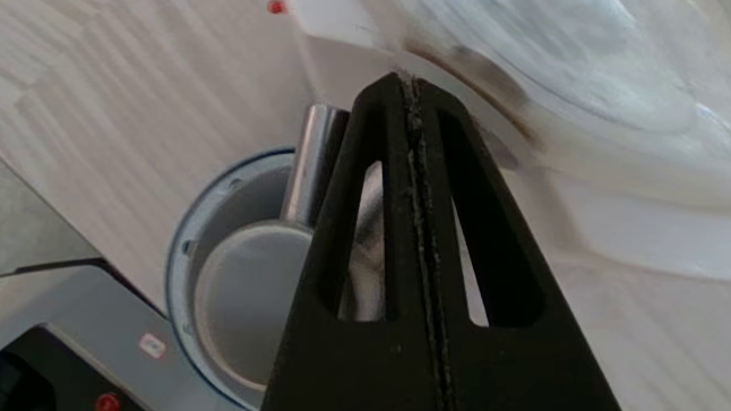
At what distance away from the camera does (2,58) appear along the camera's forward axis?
14.58 inches

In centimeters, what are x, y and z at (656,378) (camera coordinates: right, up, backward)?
(14.0, -8.3, -36.9)

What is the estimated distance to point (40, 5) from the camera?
1.219ft

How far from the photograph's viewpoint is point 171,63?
0.369 meters

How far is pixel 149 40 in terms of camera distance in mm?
370

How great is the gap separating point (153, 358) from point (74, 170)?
58.3 cm

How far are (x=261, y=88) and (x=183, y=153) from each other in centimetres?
5.1

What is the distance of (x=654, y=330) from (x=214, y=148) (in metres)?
0.236

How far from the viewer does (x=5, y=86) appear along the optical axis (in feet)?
1.214

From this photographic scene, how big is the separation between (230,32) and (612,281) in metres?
0.231

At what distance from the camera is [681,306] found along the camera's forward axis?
0.371 m

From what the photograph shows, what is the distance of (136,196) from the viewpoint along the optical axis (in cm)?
36.7

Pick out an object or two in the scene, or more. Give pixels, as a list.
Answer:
- tap [314, 162]

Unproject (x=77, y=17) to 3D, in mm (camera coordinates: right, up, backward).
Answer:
(-153, 99, -371)

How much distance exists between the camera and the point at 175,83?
1.210 feet
